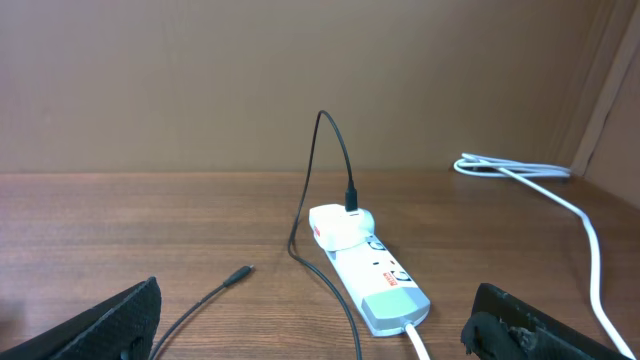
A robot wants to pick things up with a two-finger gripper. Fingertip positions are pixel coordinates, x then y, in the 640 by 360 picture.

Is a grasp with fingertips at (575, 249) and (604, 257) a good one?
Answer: Yes

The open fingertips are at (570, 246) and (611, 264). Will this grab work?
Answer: Yes

